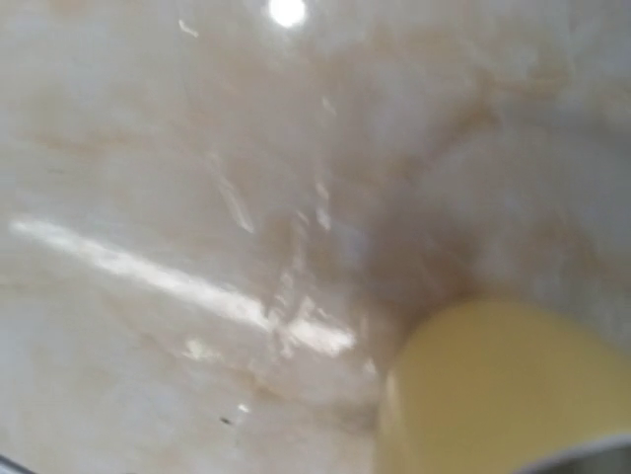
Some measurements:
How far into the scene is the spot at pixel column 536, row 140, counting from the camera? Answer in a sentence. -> The depth is 15.3 centimetres.
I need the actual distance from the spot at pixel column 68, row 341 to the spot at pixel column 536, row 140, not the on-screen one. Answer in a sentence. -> I'd say 18.4 centimetres.
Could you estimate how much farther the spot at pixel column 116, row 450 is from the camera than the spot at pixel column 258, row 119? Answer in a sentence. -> The spot at pixel column 116, row 450 is 3.2 centimetres farther back.
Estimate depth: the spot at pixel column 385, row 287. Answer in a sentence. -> It's about 16.7 centimetres away.
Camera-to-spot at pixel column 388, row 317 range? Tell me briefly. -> Looks like 16.9 centimetres.
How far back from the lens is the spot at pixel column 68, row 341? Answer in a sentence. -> The depth is 18.1 centimetres.
